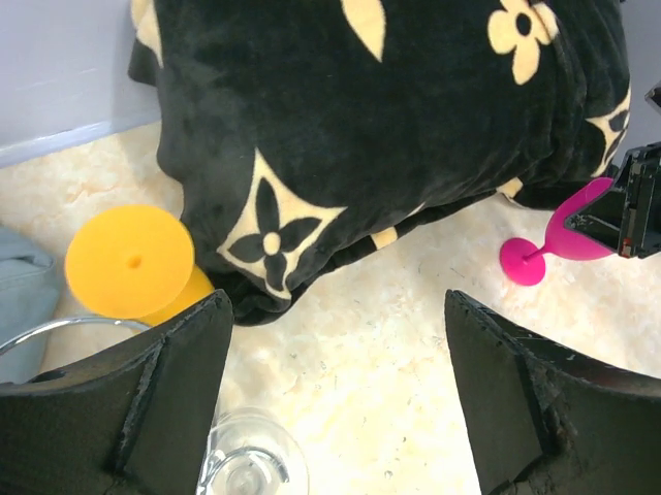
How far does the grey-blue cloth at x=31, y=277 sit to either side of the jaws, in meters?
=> 0.307 meters to the left
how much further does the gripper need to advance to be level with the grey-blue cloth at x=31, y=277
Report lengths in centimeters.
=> approximately 15.0 centimeters
